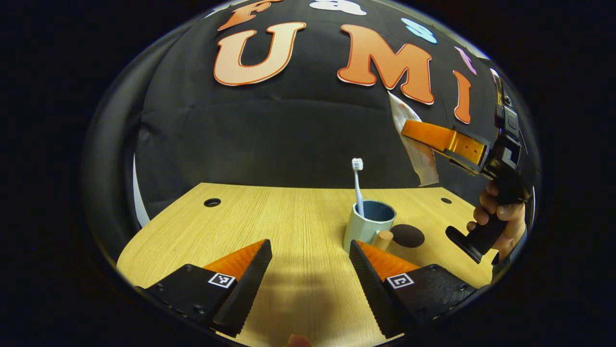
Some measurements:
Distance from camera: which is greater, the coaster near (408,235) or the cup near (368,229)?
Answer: the coaster
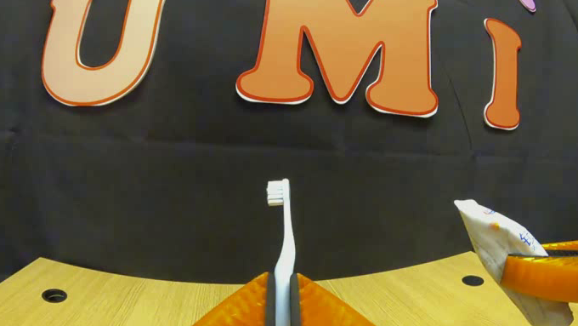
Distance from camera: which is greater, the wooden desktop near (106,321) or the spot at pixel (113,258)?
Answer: the spot at pixel (113,258)
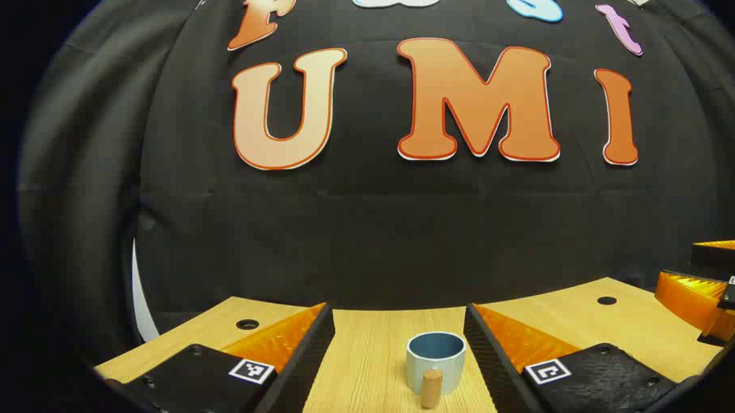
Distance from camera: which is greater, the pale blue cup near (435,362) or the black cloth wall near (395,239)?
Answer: the black cloth wall
